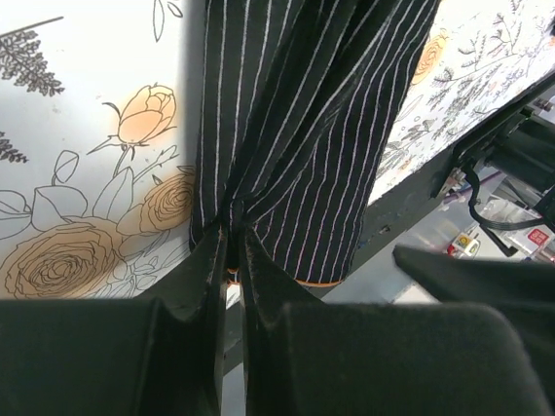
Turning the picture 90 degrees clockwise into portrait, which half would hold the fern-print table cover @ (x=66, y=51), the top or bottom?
top
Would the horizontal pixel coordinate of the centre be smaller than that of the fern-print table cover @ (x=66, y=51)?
no
